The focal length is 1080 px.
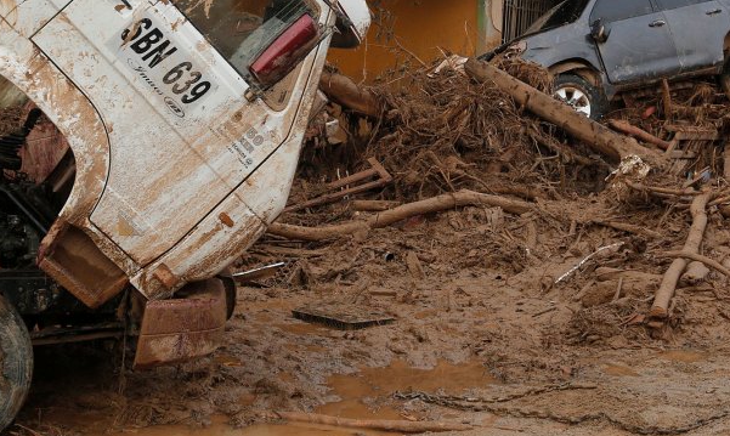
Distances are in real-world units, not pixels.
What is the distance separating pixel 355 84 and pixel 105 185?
23.3 feet

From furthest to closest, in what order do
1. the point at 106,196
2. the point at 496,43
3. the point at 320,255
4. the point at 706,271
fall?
the point at 496,43 → the point at 320,255 → the point at 706,271 → the point at 106,196

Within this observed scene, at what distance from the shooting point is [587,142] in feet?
39.1

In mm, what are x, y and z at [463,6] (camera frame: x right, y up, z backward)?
(1526, 3283, -16851)

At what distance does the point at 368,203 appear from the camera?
10.8 meters

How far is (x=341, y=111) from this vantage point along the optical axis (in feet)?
38.1

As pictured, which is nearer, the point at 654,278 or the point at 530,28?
the point at 654,278

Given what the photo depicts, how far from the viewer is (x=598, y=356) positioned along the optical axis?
7.20 m

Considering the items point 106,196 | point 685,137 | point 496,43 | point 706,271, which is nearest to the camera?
point 106,196

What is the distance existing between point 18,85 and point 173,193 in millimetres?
858

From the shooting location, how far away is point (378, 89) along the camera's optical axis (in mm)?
11891

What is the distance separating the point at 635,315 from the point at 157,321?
385 centimetres

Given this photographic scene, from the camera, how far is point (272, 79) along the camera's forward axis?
5084mm

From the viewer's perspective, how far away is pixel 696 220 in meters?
9.21

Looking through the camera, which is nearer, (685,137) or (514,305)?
(514,305)

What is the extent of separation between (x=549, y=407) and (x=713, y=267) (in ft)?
9.57

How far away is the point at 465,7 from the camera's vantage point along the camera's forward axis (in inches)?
661

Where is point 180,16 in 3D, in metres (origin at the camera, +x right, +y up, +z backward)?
(-0.86, 0.94, -4.99)

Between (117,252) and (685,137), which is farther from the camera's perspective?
(685,137)

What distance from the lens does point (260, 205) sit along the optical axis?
5153 mm

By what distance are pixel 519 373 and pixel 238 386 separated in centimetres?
177

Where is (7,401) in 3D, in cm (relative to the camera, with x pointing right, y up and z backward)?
(-165, -85, -497)

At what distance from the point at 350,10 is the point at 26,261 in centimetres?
208
